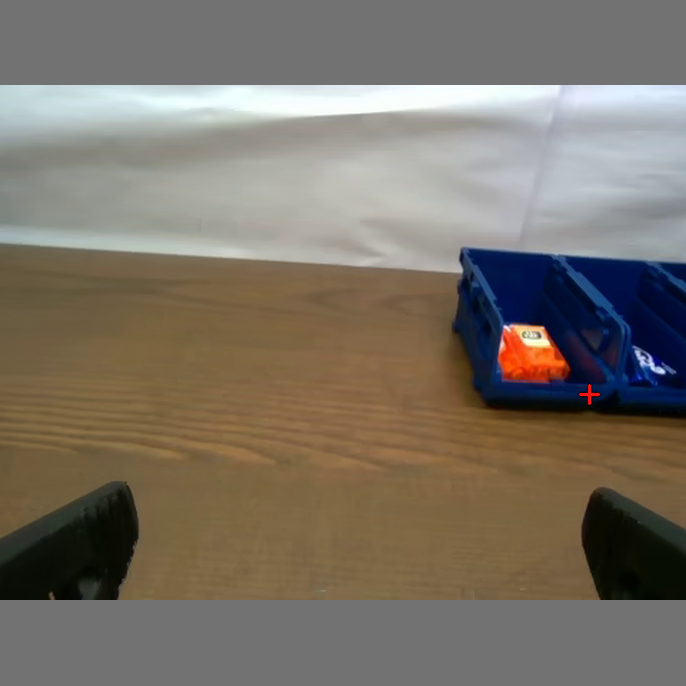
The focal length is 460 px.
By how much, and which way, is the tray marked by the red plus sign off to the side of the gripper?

171mm to the right

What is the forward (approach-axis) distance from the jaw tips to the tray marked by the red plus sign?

Approx. 245mm

